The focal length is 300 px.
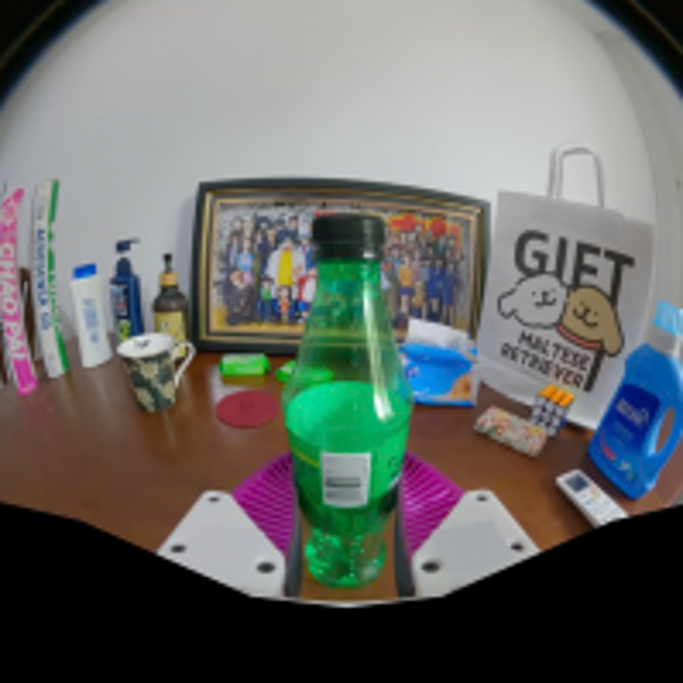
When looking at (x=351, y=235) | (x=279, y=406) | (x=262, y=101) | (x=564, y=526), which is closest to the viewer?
(x=351, y=235)

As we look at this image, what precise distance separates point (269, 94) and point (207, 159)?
210mm

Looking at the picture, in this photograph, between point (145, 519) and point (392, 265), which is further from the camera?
point (392, 265)

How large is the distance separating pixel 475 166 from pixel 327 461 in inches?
28.44

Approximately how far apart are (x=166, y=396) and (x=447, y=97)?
2.787 ft

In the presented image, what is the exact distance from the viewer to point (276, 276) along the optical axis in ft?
1.86

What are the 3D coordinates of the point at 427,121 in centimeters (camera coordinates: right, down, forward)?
(19.4, -50.2, 52.9)

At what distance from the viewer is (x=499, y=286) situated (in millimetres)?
460

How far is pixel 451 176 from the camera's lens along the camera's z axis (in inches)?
22.64

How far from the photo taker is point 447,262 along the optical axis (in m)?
0.58

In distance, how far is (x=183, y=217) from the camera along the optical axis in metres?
0.58

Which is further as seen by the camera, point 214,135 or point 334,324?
point 214,135

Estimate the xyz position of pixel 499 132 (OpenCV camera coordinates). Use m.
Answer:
(0.394, -0.523, 0.531)

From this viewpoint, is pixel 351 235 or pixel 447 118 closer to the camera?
pixel 351 235

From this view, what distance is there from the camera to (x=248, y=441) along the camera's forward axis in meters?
0.35

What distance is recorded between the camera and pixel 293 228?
556mm

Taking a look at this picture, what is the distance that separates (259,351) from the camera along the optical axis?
22.95 inches

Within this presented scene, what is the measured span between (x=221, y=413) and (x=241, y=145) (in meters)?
0.55

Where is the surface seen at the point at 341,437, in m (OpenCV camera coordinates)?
(0.000, 0.033, 0.101)

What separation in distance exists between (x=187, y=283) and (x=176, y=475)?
48.8 centimetres

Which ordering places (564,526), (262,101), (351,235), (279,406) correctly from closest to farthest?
1. (351,235)
2. (564,526)
3. (279,406)
4. (262,101)

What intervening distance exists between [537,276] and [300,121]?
1.863 feet

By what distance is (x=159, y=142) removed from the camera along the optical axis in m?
0.50
